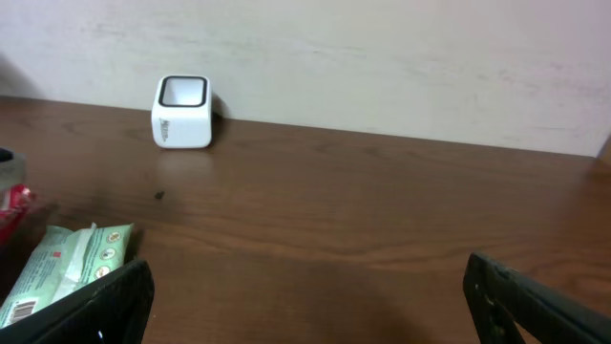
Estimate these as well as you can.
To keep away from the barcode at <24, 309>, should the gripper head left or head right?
right
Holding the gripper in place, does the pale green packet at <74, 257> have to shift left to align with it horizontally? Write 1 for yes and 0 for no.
0
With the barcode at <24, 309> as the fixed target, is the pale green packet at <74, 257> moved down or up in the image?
down
